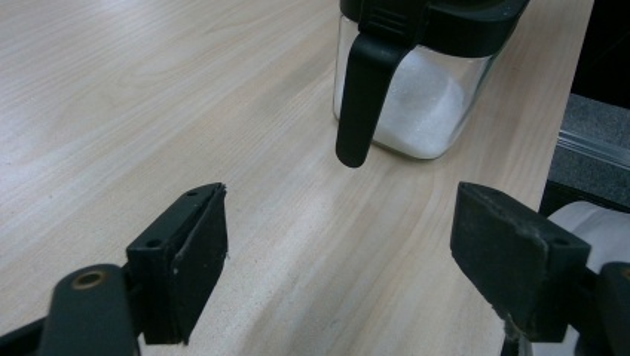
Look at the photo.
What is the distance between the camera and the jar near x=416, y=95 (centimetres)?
15.3
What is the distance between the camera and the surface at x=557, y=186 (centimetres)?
38.3
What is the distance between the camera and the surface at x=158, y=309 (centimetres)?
6.5
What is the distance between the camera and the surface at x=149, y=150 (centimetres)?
18.5
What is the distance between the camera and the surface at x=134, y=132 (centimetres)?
19.3
